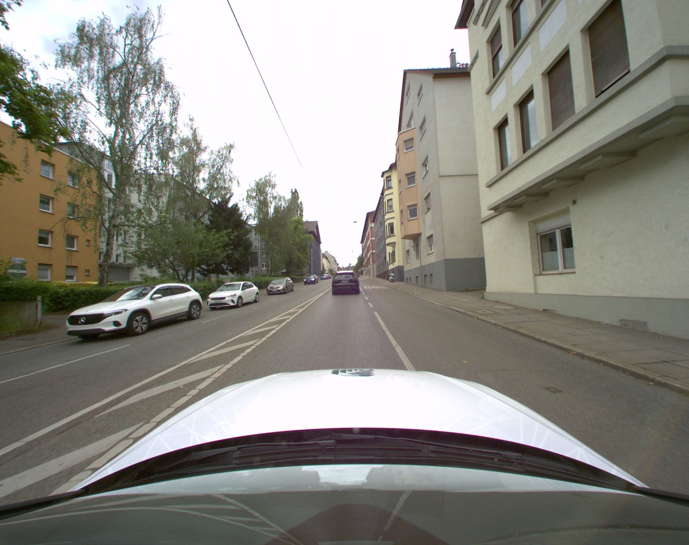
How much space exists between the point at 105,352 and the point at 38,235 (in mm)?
22984

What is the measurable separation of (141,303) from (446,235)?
16094 millimetres

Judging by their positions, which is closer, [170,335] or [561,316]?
[561,316]

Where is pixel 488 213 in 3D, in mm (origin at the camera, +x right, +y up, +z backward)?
(6241, 2534, -11530)

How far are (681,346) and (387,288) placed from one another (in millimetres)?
19397

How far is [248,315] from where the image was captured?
11008mm

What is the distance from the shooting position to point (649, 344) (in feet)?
15.6

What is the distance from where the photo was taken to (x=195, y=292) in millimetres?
11354

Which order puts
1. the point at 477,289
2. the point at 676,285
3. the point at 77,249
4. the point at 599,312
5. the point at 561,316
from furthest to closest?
the point at 77,249 → the point at 477,289 → the point at 561,316 → the point at 599,312 → the point at 676,285

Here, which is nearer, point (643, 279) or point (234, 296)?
point (643, 279)

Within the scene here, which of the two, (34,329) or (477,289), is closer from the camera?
(34,329)

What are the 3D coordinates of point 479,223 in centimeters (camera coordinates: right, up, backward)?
(614, 221, -1216)

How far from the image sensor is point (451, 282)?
16788 millimetres

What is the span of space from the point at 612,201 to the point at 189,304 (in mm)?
13921

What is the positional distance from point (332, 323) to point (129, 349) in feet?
17.4

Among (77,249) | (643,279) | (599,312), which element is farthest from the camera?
(77,249)

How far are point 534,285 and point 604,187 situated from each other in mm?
3617

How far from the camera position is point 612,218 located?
614 cm

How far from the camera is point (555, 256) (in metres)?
8.34

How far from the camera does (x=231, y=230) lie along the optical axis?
84.4ft

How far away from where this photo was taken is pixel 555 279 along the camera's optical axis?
317 inches

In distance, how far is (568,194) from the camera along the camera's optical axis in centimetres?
735

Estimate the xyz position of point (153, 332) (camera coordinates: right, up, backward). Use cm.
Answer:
(-665, -206, -877)
